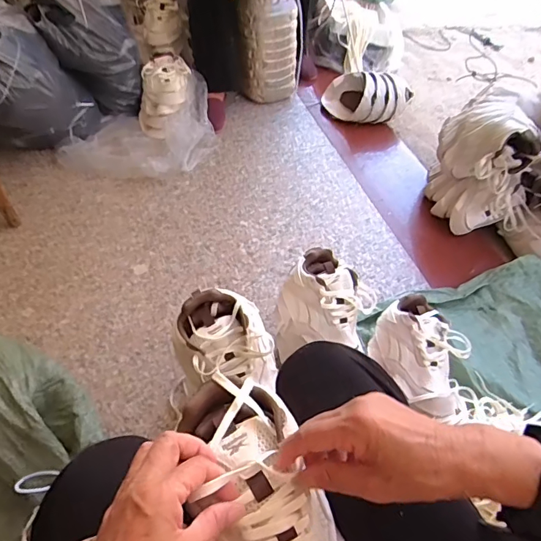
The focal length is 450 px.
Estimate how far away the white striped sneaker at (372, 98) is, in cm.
144.5
